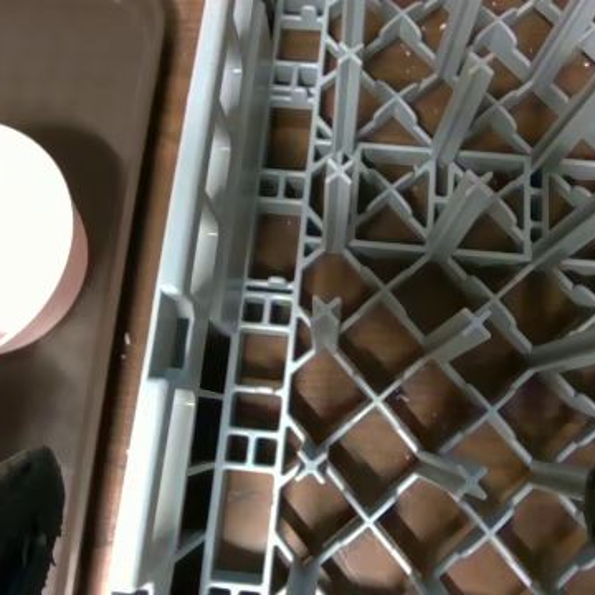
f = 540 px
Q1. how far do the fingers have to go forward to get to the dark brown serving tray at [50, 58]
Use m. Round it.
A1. 0.28 m

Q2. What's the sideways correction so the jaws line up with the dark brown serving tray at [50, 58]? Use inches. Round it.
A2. Left: 6 in

